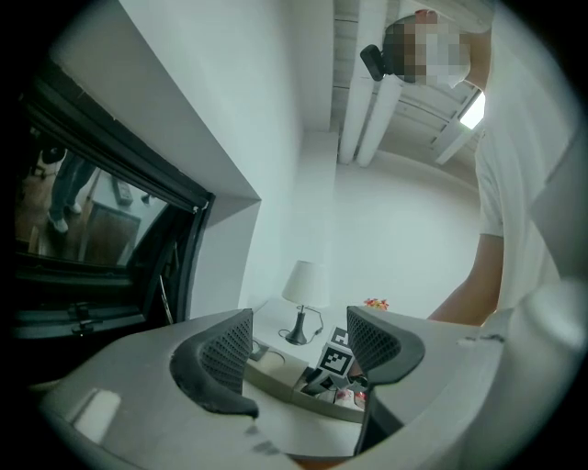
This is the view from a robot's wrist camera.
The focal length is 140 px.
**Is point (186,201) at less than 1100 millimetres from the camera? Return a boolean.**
true

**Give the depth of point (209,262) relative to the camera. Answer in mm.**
610 millimetres

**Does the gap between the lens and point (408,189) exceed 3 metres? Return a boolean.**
false

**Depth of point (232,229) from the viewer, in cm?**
62.6 centimetres

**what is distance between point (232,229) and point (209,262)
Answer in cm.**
19.8 centimetres

